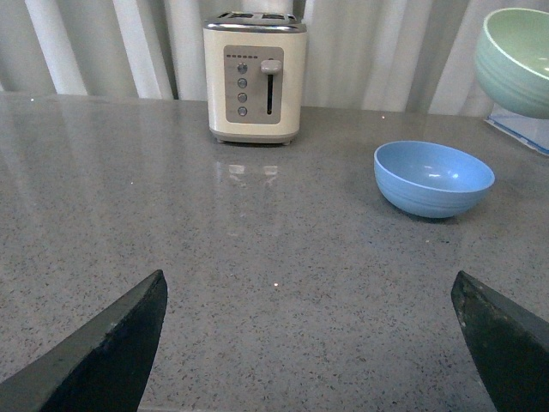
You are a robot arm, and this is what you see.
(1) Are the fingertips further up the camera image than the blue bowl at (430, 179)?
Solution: No.
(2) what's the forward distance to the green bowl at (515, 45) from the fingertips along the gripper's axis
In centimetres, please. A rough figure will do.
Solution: 34 cm.
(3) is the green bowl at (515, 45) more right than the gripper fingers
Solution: Yes.
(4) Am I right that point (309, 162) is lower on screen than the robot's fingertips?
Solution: No.
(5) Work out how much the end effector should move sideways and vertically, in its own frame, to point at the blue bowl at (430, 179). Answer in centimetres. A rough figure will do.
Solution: Right 20 cm, down 13 cm.
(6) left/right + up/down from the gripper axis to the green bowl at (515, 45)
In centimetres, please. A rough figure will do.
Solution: Right 26 cm, up 4 cm.
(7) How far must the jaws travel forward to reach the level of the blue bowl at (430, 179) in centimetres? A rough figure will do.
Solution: 35 cm.
